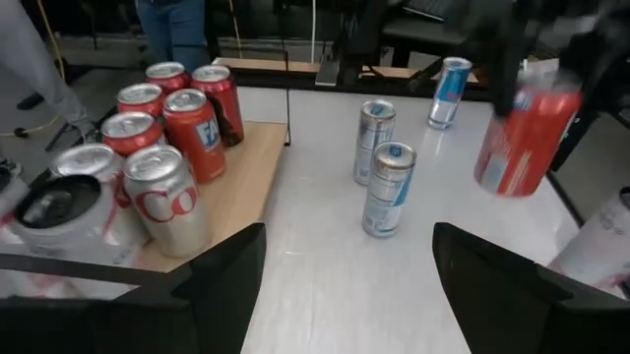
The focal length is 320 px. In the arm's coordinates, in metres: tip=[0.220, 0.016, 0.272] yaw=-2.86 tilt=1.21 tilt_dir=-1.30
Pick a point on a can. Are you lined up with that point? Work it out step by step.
Can: at (522, 138)
Where the gripper would land if lowered vertically: below the picture
Offset right in the picture ~ 0.177 m
Offset up in the picture ~ 0.172 m
Picture right, in the arm's axes = (cos(yaw), sin(yaw)) = (cos(-2.86), sin(-2.86)) = (-0.961, -0.278)
Picture up, in the arm's axes = (-sin(yaw), cos(yaw)) = (0.278, -0.961)
Move = offset right * picture right + offset up * picture up = 0.177 * (-0.961, -0.278) + 0.172 * (0.278, -0.961) = (-0.122, -0.214) m
New position = tip + move = (0.220, 0.016) + (-0.122, -0.214) = (0.098, -0.198) m
Distance to move = sqrt((-0.122)**2 + (-0.214)**2) = 0.246 m
Lined up (within 0.02 m)? 0.246 >= 0.02, so no
